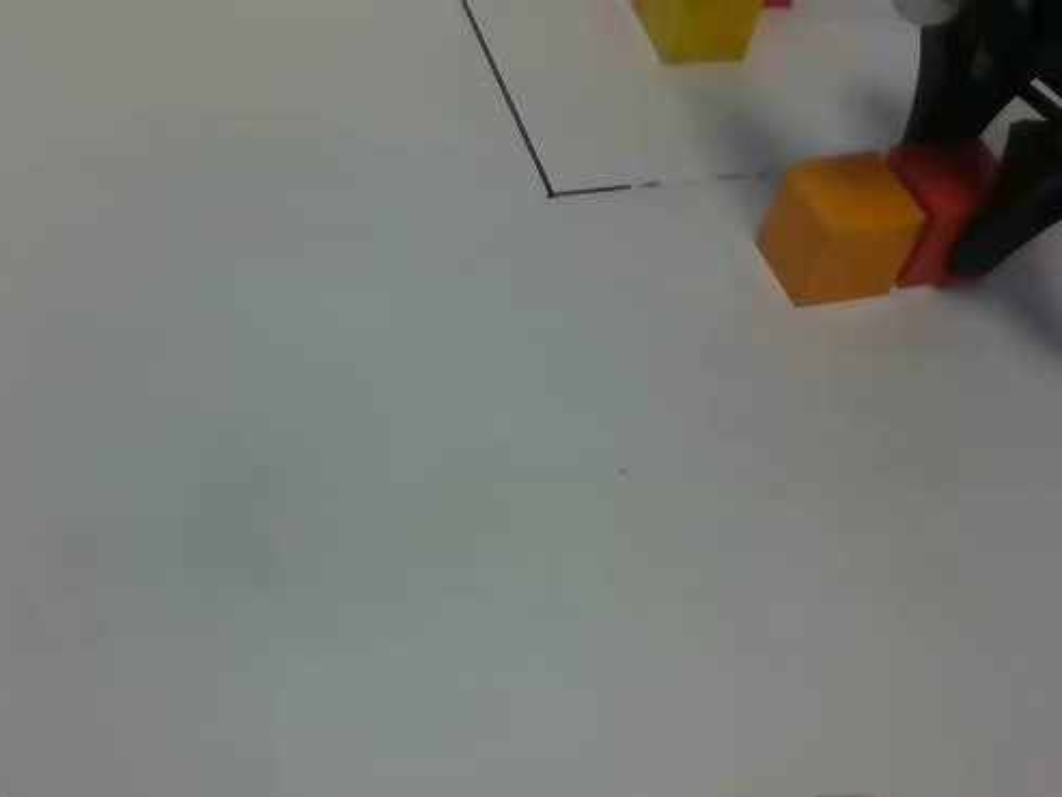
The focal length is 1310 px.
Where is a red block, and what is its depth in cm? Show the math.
Pixel: (948, 177)
Opposite edges: (941, 145), (949, 284)
Span in the image = sqrt((949 - 941)^2 + (284 - 145)^2) = 139 px
True span ≈ 5.3 cm
Distance = focal length * true span / span in the image = 1310 * 5.3 / 139 = 49.9 cm
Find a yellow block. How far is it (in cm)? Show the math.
Pixel: (690, 31)
Opposite edges: (647, 31), (752, 31)
Span in the image = 752 - 647 = 105 px
True span ≈ 4.6 cm
Distance = focal length * true span / span in the image = 1310 * 4.6 / 105 = 57.4 cm
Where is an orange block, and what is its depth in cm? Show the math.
Pixel: (843, 225)
Opposite edges: (758, 240), (925, 216)
Span in the image = sqrt((925 - 758)^2 + (240 - 216)^2) = 169 px
True span ≈ 6.2 cm
Distance = focal length * true span / span in the image = 1310 * 6.2 / 169 = 48.1 cm
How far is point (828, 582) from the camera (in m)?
0.43
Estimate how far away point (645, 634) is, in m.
0.42
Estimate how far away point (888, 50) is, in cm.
60.8
